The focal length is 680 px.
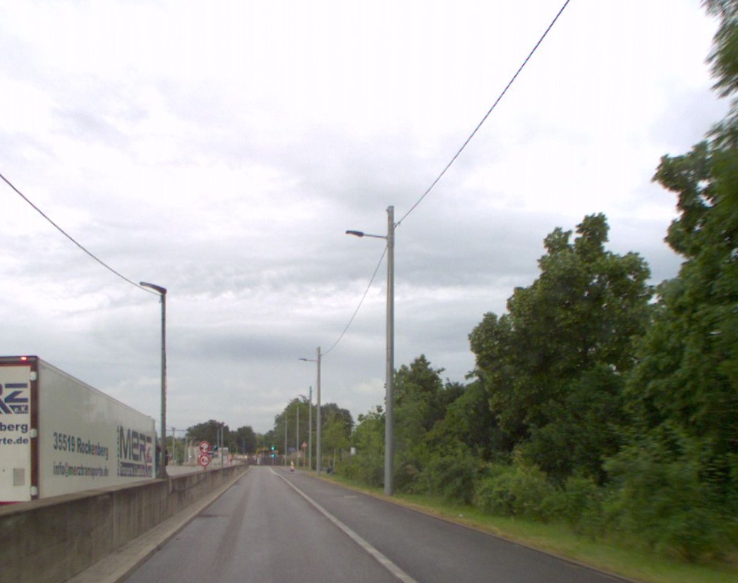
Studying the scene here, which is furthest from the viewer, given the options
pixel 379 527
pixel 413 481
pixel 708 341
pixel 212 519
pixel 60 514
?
pixel 413 481

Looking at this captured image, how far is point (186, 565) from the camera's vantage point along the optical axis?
864cm

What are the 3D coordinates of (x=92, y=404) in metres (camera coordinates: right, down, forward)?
(-6.67, 2.56, 15.58)

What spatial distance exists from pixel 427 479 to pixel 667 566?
57.6 ft

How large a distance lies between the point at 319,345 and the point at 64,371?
4582cm

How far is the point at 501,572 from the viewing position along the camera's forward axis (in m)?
8.14

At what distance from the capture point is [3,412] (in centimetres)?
1097

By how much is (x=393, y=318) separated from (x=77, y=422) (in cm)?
1493

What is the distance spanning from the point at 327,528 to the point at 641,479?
19.8 feet

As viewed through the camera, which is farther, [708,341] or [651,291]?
[651,291]

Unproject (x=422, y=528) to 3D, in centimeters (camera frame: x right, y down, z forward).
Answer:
(104, 450, 1298)

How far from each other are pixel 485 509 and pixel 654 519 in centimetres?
809

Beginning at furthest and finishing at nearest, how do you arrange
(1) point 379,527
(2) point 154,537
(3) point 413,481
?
1. (3) point 413,481
2. (1) point 379,527
3. (2) point 154,537

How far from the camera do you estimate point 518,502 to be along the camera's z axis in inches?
660

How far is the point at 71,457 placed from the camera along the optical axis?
13636 millimetres

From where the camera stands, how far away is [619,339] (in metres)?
24.2

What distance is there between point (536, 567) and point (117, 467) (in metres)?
13.0

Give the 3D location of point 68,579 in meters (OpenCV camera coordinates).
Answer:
(-3.42, 3.15, 6.91)

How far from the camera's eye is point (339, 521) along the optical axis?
14721mm

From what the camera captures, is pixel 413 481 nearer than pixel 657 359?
No

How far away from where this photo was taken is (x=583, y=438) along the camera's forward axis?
19703 mm

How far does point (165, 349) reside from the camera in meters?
16.6

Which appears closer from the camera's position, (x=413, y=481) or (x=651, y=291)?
(x=651, y=291)
